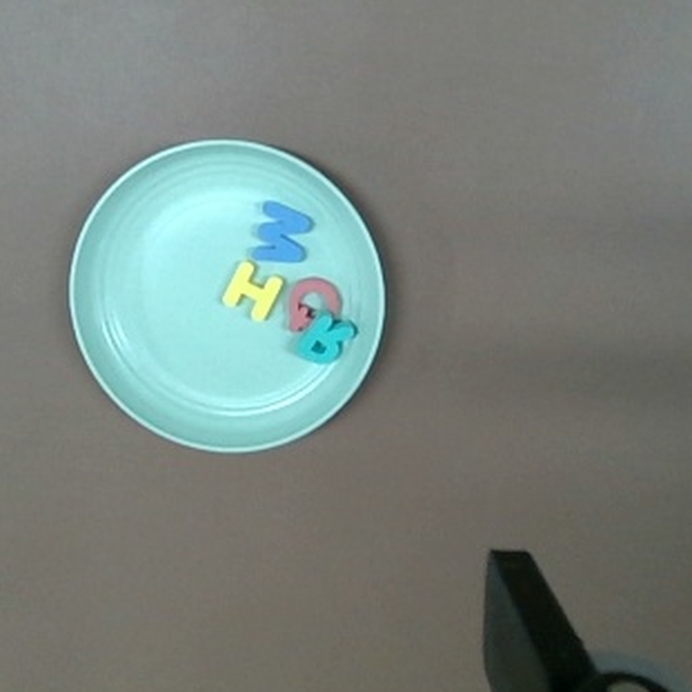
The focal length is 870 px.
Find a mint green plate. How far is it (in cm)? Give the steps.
Pixel: (154, 299)
Edges: (70, 297), (386, 297)
Apparent size = 386 - 70 = 316 px
Actual size: about 20.0 cm
Distance from the camera = focal length * actual size / apparent size = 870 * 20.0 / 316 = 55.1 cm
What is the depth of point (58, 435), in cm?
59.4
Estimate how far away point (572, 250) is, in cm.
53.9
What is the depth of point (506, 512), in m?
0.572
